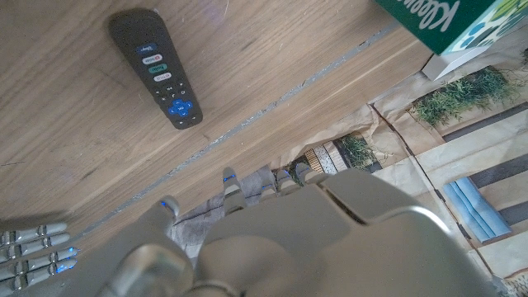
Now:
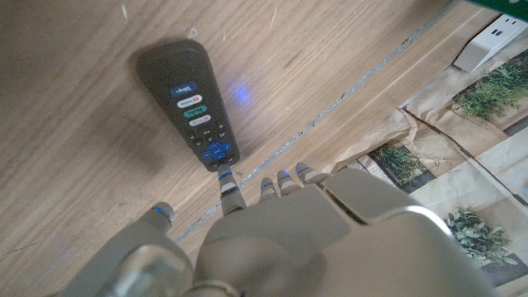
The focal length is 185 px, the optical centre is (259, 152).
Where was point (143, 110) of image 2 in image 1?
[116, 67]
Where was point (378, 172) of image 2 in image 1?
[337, 157]
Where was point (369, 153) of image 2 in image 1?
[333, 140]
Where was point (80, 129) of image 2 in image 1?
[63, 74]
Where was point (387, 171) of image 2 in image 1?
[345, 157]
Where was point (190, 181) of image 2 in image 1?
[159, 134]
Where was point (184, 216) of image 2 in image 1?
[155, 166]
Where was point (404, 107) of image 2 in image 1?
[372, 104]
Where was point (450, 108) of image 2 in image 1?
[408, 111]
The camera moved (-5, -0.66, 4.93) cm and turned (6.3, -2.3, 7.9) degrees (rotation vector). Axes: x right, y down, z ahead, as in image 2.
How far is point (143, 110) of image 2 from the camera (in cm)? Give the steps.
In image 1: (116, 67)
Lens distortion: small, but non-square pixels can throw off triangulation
Depth ≈ 13.6 cm
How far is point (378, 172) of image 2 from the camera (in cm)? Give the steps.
In image 1: (337, 157)
Lens distortion: small
Corrected for the turn = (337, 157) rotated by (-6.3, 2.3, -7.9) degrees = (348, 166)
Shift in x = 348 - 378 = -30 px
Pixels from centre = 348 - 259 = 89 px
Depth = (focal length × move right - pixels from centre × move ahead) / shift = (185 × (-5) - 89 × 4.93) / (-30) = (-925 - 438.77) / (-30) = -1363.77 / (-30) = 45.5 cm
